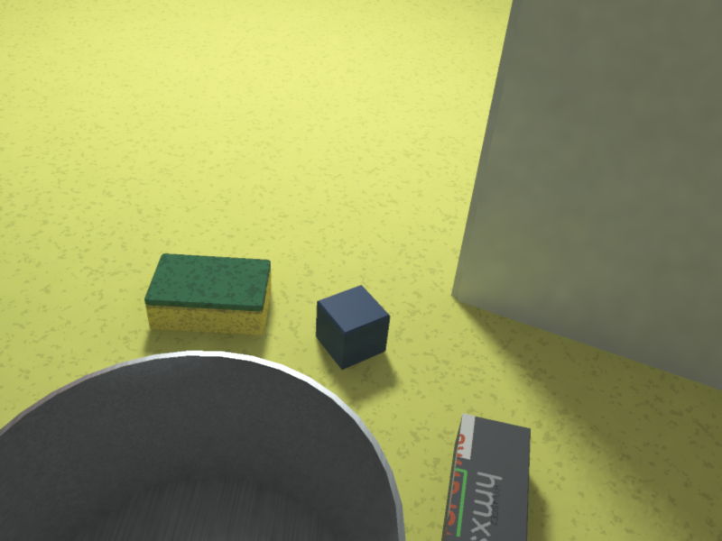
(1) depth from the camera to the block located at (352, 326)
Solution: roughly 48.6cm
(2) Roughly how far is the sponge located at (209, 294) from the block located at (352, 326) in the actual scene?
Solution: roughly 11.6cm
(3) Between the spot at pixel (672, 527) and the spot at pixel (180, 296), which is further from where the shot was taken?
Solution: the spot at pixel (180, 296)
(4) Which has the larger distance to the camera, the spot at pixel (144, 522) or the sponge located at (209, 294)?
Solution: the sponge located at (209, 294)
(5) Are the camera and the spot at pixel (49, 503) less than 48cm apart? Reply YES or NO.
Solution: YES
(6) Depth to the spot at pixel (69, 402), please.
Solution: roughly 33.8cm
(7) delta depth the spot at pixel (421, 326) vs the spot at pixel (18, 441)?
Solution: roughly 22.8cm
